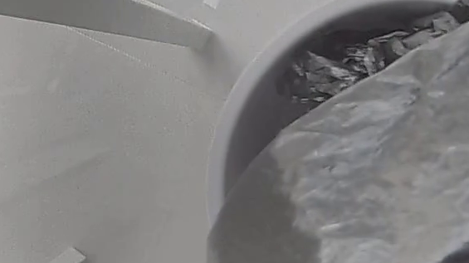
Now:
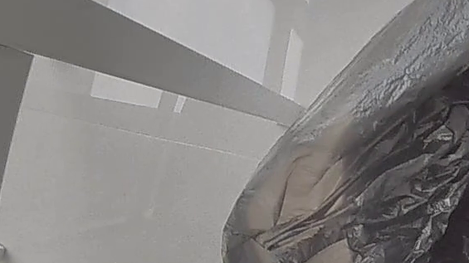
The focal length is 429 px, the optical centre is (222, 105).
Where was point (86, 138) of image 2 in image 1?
[2, 15]
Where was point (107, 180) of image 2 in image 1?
[15, 60]
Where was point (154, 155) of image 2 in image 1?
[65, 45]
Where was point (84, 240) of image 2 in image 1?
out of view
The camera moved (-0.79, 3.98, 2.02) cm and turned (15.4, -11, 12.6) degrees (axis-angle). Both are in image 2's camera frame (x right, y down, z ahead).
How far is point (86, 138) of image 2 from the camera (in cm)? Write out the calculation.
In image 1: (2, 15)
Lens distortion: too large to triangulate
Depth ≈ 55.3 cm
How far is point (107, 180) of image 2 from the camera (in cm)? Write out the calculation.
In image 1: (15, 60)
Lens distortion: too large to triangulate
Depth ≈ 53.3 cm
